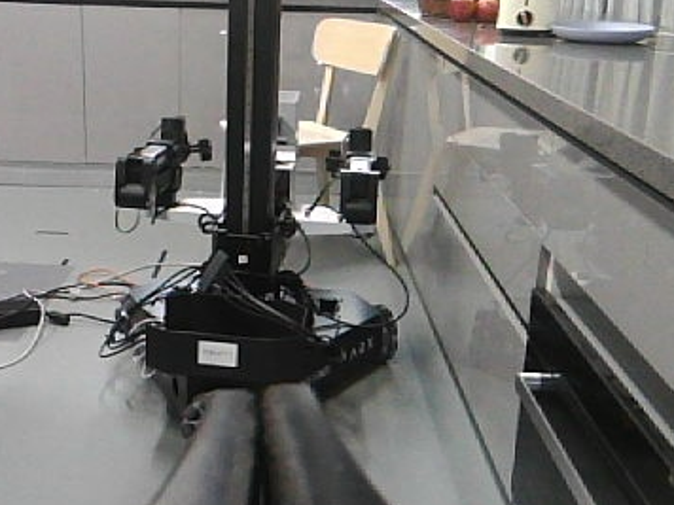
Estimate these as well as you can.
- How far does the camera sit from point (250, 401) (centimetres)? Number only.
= 11.3
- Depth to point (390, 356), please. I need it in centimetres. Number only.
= 246.7
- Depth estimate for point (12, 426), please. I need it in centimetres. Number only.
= 200.9
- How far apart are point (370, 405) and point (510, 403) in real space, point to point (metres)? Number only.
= 0.586
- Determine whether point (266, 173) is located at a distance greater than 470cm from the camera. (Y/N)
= N
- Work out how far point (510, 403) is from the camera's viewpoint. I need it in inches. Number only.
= 66.9
